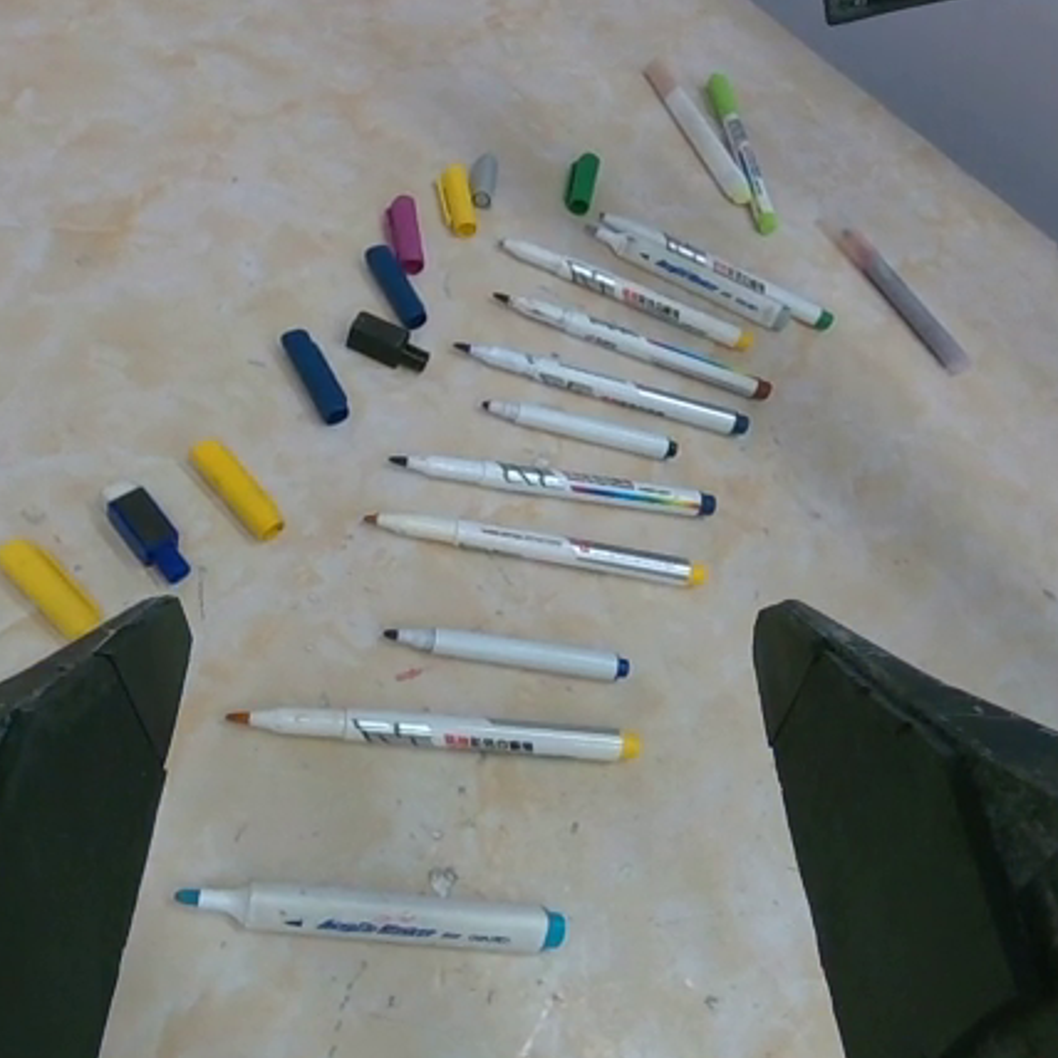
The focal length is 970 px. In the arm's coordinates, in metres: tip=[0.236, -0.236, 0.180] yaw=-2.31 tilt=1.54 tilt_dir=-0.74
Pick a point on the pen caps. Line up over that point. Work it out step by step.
Pen caps: at (313, 375)
Going straight down, the gripper lands at: (338, 910)
Offset right in the picture ≈ -0.031 m
Offset up in the picture ≈ 0.194 m
Picture right, in the arm's axes = (cos(yaw), sin(yaw)) = (cos(-2.31), sin(-2.31)) = (-0.674, -0.739)
Picture up, in the arm's axes = (-sin(yaw), cos(yaw)) = (0.739, -0.674)
Move = offset right × picture right + offset up × picture up = -0.031 × (-0.674, -0.739) + 0.194 × (0.739, -0.674) = (0.164, -0.108) m
New position = tip + move = (0.236, -0.236) + (0.164, -0.108) = (0.400, -0.344) m
Length of the move = √(0.164² + (-0.108)²) = 0.196 m
Lined up to begin with (within 0.02 m)? 0.196 ≥ 0.02, so no
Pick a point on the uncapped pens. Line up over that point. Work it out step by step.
Uncapped pens: at (531, 546)
Going straight down, the gripper lands at: (338, 910)
Offset right in the picture ≈ 0.059 m
Offset up in the picture ≈ 0.135 m
Picture right, in the arm's axes = (cos(yaw), sin(yaw)) = (cos(-2.31), sin(-2.31)) = (-0.674, -0.739)
Picture up, in the arm's axes = (-sin(yaw), cos(yaw)) = (0.739, -0.674)
Move = offset right × picture right + offset up × picture up = 0.059 × (-0.674, -0.739) + 0.135 × (0.739, -0.674) = (0.060, -0.135) m
New position = tip + move = (0.236, -0.236) + (0.060, -0.135) = (0.296, -0.371) m
Length of the move = √(0.060² + (-0.135)²) = 0.148 m
Lined up to begin with (within 0.02 m)? 0.148 ≥ 0.02, so no
